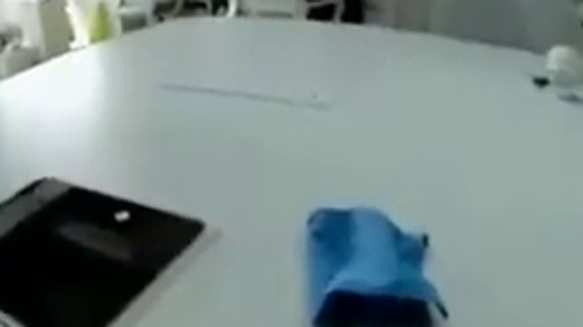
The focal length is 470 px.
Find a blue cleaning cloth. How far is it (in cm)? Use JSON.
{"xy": [367, 283], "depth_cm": 27.0}
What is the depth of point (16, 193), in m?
0.426
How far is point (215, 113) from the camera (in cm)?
59.2
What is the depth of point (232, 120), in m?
0.574
